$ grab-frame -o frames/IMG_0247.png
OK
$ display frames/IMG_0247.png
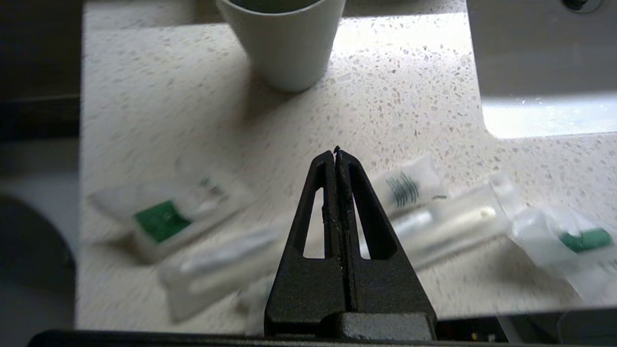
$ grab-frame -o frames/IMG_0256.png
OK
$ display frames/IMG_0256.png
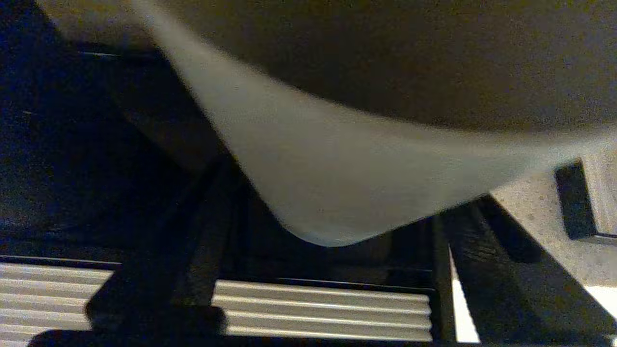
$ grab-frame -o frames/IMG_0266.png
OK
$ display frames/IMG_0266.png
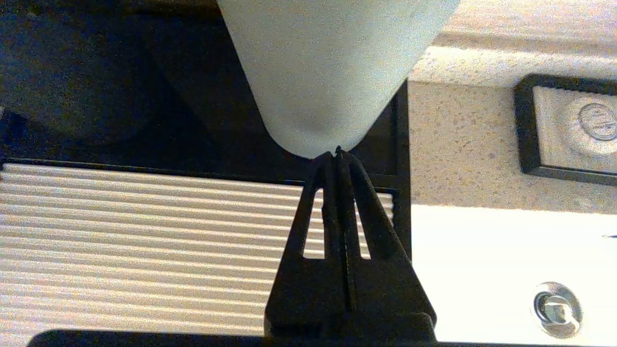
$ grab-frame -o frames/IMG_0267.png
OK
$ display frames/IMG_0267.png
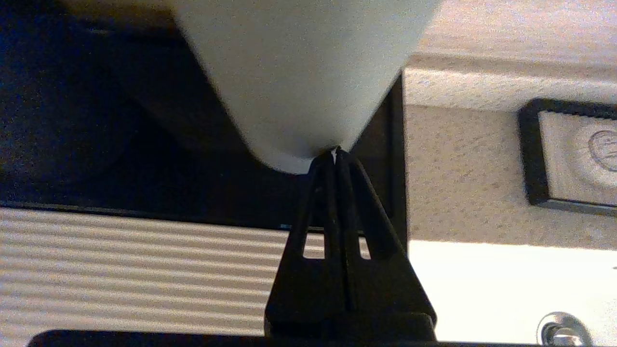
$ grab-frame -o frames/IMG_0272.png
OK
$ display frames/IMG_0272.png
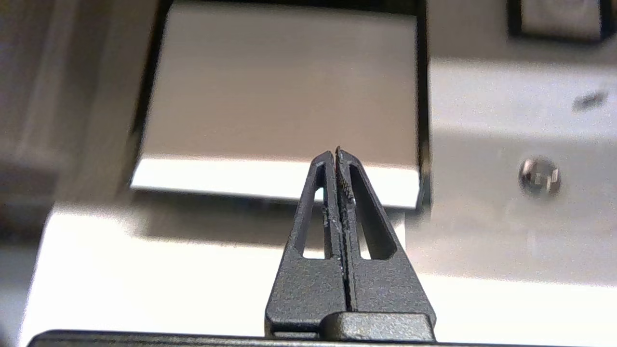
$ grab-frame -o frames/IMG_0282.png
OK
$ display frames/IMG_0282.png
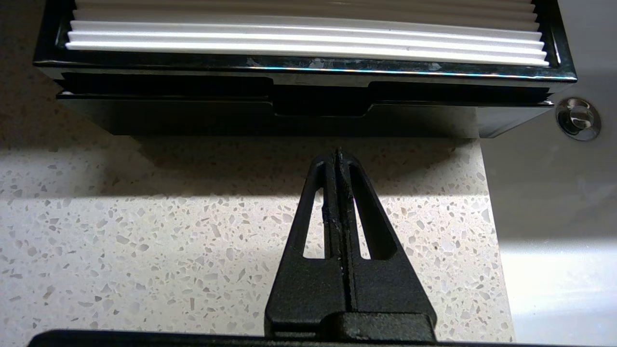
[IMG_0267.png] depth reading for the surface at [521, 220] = 23.3cm
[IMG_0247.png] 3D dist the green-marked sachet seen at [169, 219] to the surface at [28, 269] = 44.6cm
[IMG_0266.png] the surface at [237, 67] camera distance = 19.1cm
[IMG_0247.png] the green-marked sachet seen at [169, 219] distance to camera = 20.8cm
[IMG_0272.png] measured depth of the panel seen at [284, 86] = 24.0cm
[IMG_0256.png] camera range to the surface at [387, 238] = 14.0cm
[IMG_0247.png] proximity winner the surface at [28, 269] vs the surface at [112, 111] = the surface at [112, 111]
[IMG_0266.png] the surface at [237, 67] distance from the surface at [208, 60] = 1.8cm
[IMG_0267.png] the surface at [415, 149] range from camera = 24.4cm
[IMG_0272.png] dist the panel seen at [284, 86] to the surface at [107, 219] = 19.7cm
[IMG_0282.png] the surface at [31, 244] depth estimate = 16.4cm
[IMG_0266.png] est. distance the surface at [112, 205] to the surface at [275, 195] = 8.5cm
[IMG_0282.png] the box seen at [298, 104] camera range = 14.9cm
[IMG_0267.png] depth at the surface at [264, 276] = 14.2cm
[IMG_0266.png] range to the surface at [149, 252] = 15.5cm
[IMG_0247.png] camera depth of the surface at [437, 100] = 24.6cm
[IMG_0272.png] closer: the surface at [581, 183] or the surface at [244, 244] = the surface at [244, 244]
